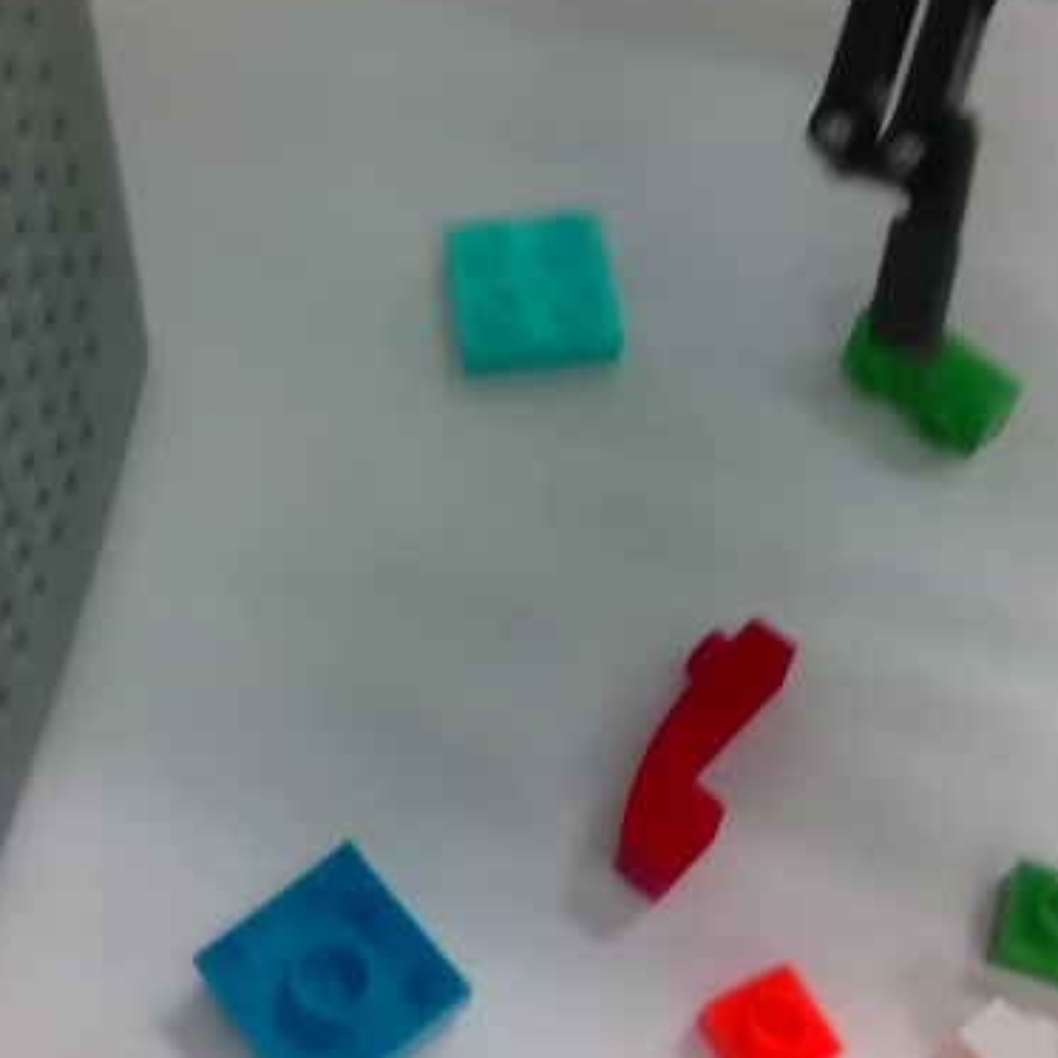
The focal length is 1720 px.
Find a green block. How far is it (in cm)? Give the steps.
Position in the image: (934, 384)
Edges: (899, 416), (956, 335)
Size in the image = √((956 - 899)² + (416 - 335)²) = 99 px
True size ≈ 1.9 cm
Distance = focal length × true size / size in the image = 1720 × 1.9 / 99 = 33.0 cm
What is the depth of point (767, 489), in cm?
32.1
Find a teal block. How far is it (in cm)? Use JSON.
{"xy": [534, 290], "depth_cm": 33.4}
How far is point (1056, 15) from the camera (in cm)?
37.8
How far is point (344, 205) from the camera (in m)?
0.358
